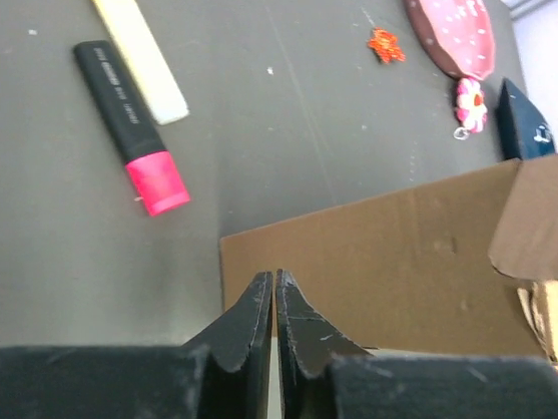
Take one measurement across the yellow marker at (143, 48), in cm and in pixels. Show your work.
Actual size ≈ 2.3 cm
Edges: (124, 59), (156, 42)
Apparent size = √((156 − 124)² + (59 − 42)²) = 36 px
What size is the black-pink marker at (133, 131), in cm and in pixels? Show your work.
Actual size ≈ 10.5 cm
Edges: (91, 41), (170, 208)
Apparent size = √((170 − 91)² + (208 − 41)²) = 185 px
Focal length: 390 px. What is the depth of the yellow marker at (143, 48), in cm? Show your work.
Distance = focal length × actual size ÷ apparent size = 390 × 2.3 ÷ 36 = 24.9 cm
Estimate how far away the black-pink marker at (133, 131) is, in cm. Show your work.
Distance = focal length × actual size ÷ apparent size = 390 × 10.5 ÷ 185 = 22.1 cm
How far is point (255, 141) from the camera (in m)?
0.29
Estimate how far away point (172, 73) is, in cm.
26.2
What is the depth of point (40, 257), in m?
0.20
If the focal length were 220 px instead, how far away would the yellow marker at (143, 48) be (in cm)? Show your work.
Distance = focal length × actual size ÷ apparent size = 220 × 2.3 ÷ 36 = 14.1 cm
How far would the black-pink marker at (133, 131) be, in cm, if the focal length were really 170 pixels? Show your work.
Distance = focal length × actual size ÷ apparent size = 170 × 10.5 ÷ 185 = 9.6 cm
